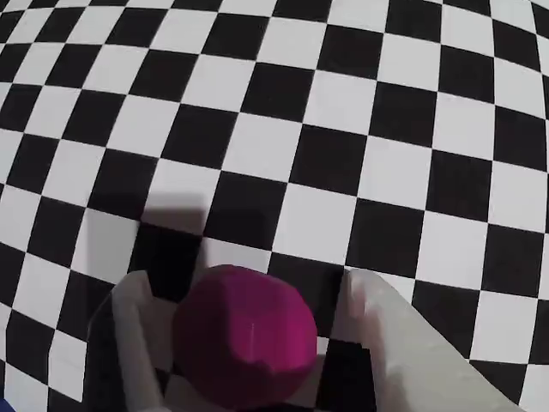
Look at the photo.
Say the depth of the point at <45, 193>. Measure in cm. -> 13.4cm
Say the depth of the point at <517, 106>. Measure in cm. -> 14.1cm
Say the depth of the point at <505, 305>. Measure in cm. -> 12.2cm
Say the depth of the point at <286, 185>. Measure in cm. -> 13.4cm
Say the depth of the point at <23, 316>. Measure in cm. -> 12.1cm
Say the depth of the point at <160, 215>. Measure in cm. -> 13.1cm
